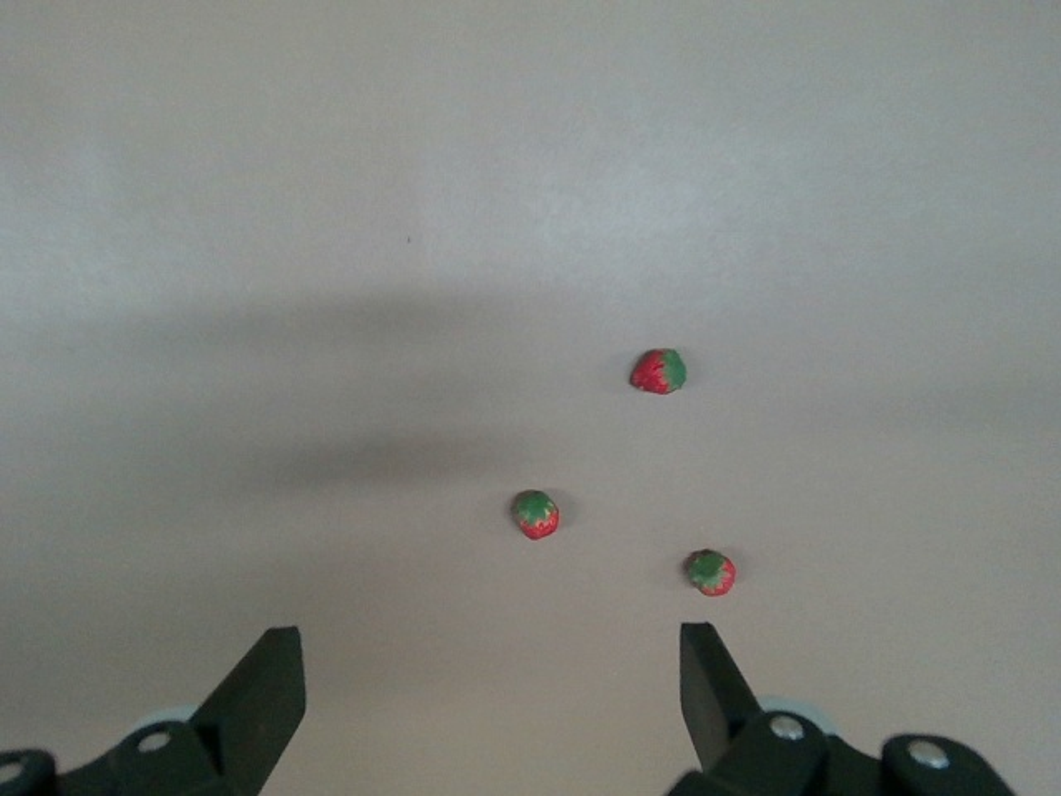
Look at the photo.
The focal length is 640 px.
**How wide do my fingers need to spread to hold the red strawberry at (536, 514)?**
About 0.037 m

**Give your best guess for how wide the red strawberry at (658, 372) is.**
About 0.036 m

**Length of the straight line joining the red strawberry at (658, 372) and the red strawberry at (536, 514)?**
About 0.132 m

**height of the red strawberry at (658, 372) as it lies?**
About 0.026 m

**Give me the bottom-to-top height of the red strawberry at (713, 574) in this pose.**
About 0.026 m

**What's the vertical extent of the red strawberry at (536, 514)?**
About 0.024 m

